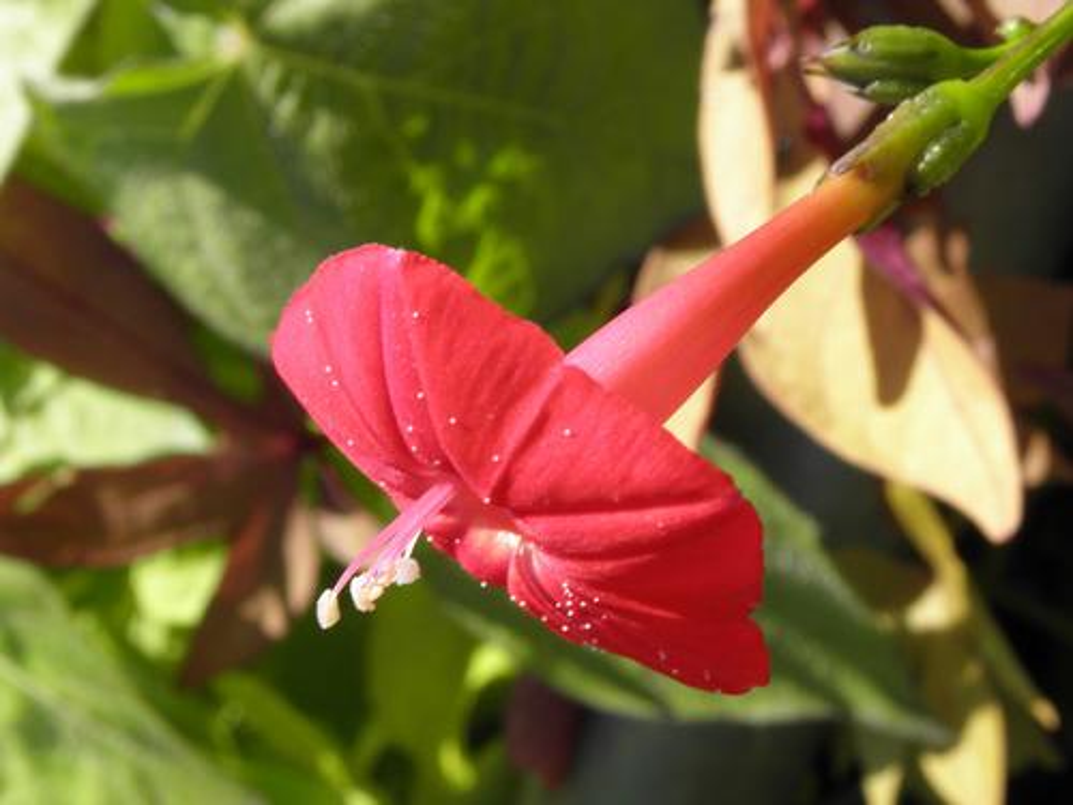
I'm wondering how far the reddish-brown leaf at (258,582) is from the large green leaf at (790,623). (in m) Reply in plain English.
Answer:
Roughly 0.038 m.
need distance the yellow leaf at (887,387) to the green flower bud at (900,61)
(in m) Reply in plain English.
Answer:
Just about 0.033 m.
